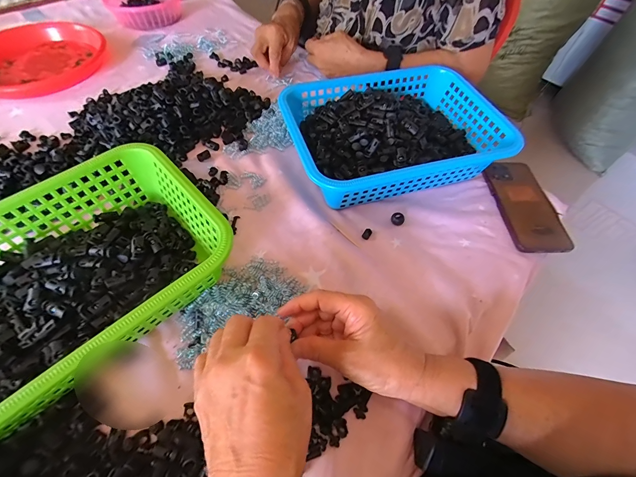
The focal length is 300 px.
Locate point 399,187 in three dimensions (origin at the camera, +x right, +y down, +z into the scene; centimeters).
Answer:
(11.1, -6.9, 40.9)

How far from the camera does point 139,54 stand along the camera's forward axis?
24.74 inches

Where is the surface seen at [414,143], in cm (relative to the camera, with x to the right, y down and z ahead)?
(14.2, -13.9, 44.0)

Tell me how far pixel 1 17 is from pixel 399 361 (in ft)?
3.60

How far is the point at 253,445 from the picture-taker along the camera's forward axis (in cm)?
18.1

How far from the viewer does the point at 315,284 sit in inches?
14.16

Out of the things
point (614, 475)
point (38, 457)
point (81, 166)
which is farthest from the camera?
point (81, 166)

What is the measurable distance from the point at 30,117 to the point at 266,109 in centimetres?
39.8

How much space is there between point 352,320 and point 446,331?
134 millimetres

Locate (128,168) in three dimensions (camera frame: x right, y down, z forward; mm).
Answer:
(-236, -87, 375)

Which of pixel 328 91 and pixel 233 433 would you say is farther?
pixel 328 91

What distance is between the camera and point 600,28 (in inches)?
50.63

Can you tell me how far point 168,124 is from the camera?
1.538ft

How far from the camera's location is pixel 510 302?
0.36 m

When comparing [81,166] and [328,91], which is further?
[328,91]

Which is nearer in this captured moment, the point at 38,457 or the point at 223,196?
the point at 38,457

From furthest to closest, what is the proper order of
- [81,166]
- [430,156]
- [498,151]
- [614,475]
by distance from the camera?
1. [430,156]
2. [498,151]
3. [81,166]
4. [614,475]

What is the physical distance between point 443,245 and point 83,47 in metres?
0.81

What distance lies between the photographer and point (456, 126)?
48.5cm

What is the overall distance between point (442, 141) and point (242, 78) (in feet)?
1.32

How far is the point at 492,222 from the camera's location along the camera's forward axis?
42.4cm

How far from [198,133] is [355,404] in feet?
1.48

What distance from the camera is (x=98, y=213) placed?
0.38 m
